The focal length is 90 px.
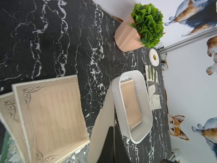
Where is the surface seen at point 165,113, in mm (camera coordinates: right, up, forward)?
(400, -211, 620)

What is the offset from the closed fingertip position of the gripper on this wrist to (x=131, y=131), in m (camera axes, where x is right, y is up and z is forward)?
(0.090, -0.139, 0.272)

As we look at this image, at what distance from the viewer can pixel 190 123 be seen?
1.876ft

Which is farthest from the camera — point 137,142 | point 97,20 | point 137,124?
point 137,124

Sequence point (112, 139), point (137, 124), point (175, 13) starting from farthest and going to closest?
1. point (175, 13)
2. point (137, 124)
3. point (112, 139)

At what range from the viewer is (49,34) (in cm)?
25.9

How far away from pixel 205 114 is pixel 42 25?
879 millimetres

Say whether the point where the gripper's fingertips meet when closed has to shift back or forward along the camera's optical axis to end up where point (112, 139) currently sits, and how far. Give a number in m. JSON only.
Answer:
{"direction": "back", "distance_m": 0.022}

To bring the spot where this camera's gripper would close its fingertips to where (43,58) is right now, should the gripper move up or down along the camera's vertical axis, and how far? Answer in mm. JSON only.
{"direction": "up", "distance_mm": 103}

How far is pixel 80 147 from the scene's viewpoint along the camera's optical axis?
0.26 meters

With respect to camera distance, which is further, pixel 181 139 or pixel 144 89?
pixel 181 139

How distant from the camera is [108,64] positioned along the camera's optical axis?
1.206ft

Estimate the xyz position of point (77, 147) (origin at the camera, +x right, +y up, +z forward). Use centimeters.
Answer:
(-8.1, -16.5, 25.2)

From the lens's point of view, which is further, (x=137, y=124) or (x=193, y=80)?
(x=193, y=80)

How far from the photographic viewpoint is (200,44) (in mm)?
566

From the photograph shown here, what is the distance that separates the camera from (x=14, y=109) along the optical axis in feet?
0.65

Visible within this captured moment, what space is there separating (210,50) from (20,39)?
35.55 inches

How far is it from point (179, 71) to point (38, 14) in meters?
0.83

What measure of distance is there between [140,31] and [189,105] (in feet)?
2.02

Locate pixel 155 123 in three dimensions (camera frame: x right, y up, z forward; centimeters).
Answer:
(28.2, -23.5, 52.6)

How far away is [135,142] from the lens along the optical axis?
308mm

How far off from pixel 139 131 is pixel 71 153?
0.25 m

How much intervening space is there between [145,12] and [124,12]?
200 millimetres

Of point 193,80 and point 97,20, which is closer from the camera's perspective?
point 97,20

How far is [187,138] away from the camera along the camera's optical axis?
0.58 metres

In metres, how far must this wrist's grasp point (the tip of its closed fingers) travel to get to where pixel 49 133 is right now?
0.20

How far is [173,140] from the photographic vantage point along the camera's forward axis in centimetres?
64.5
